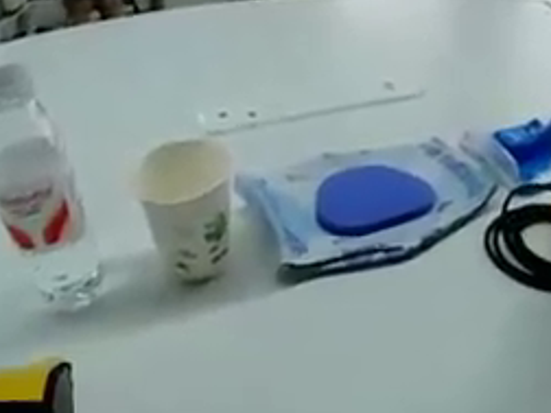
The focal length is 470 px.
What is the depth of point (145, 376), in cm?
24.8
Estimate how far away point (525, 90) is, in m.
0.645
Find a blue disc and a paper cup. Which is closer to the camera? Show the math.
Blue disc: pixel (364, 199), depth ~ 38.4 cm
Paper cup: pixel (182, 175), depth ~ 32.1 cm
Compare the depths: 32.1 < 38.4
Answer: paper cup
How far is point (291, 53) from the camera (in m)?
0.719
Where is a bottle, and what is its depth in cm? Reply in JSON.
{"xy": [22, 154], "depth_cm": 21.8}
